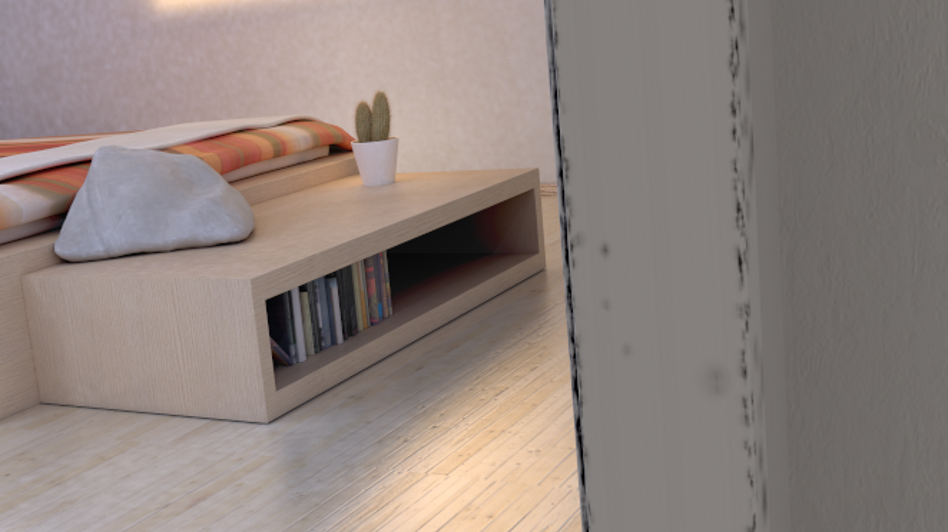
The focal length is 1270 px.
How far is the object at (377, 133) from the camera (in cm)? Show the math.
Endpoints: (365, 101), (383, 185)
Real span: about 25.6 cm
Span in pixels = sqrt((383 - 365)^2 + (185 - 101)^2) = 86 px
Depth = focal length * real span / span in pixels = 1270 * 25.6 / 86 = 378.0 cm
